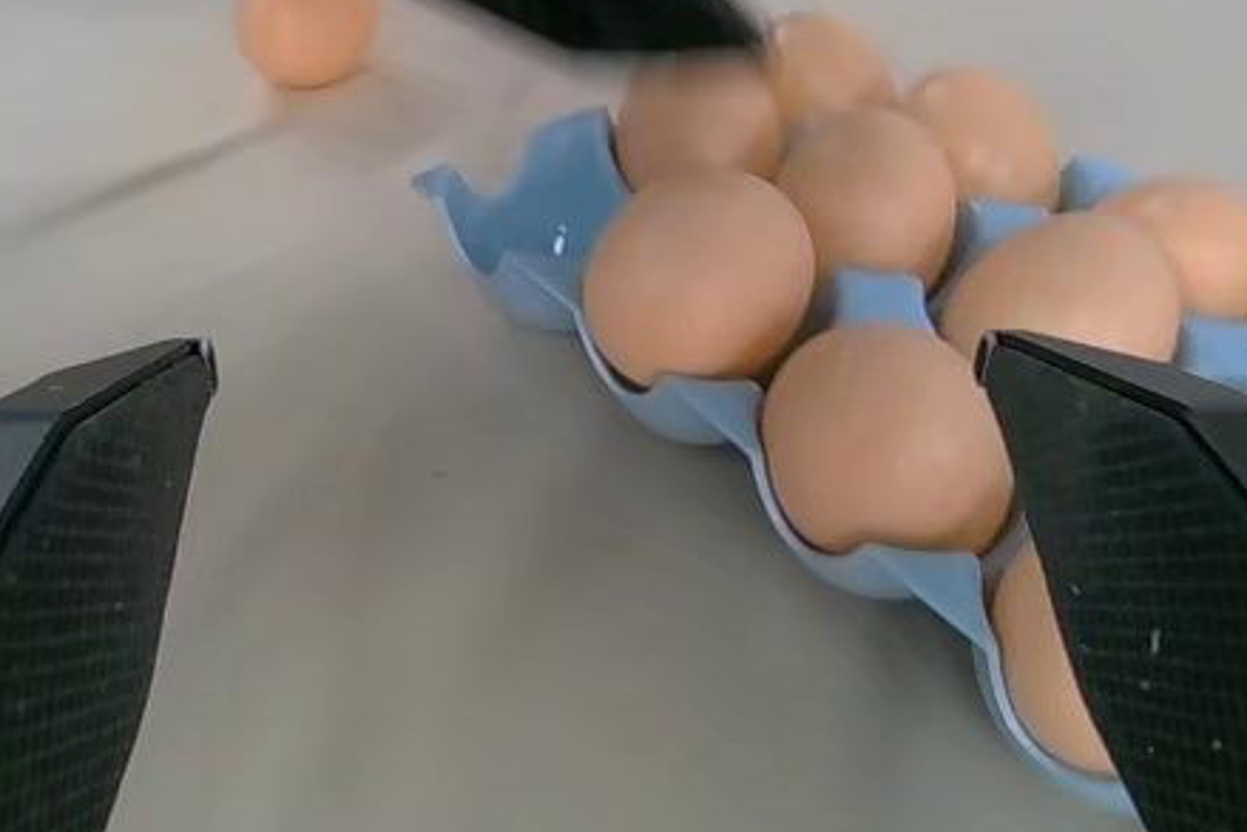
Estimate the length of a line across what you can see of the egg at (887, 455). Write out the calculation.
Physical span ≈ 3.7 cm
Edges: (887, 325), (887, 543)
Span in the image = 543 − 325 = 218 px
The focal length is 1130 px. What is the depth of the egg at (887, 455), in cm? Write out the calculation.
Distance from the camera = focal length × physical span ÷ span in the image = 1130 × 3.7 ÷ 218 = 19.2 cm
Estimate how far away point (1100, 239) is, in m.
0.22
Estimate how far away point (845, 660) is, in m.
0.19
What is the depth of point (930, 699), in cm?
18.8
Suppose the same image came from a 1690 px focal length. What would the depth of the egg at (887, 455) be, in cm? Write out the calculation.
Distance from the camera = focal length × physical span ÷ span in the image = 1690 × 3.7 ÷ 218 = 28.7 cm
